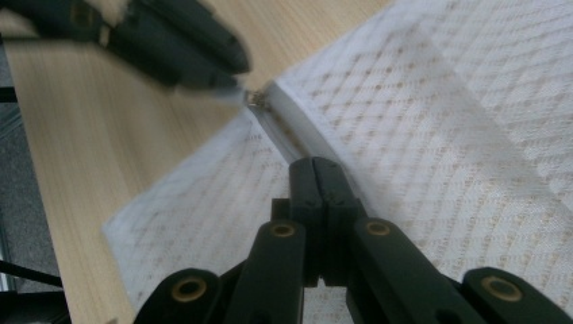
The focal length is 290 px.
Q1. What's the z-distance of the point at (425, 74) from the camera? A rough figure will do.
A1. 11 centimetres

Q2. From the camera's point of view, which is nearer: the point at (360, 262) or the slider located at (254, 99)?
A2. the point at (360, 262)

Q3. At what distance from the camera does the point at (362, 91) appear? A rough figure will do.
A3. 12 centimetres

